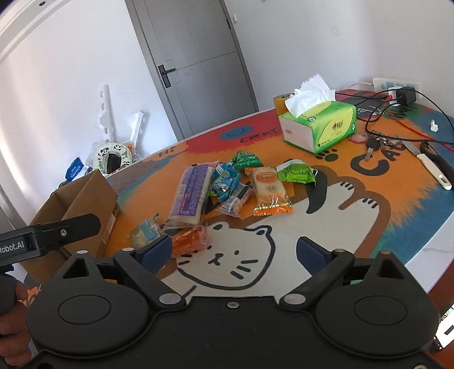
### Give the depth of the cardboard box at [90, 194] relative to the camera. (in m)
0.308 metres

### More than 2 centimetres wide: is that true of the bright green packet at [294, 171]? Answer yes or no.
Yes

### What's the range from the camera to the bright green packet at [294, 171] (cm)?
28.4 centimetres

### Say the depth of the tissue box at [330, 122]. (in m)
0.328 metres

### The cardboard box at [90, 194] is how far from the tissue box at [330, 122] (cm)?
43.1 centimetres

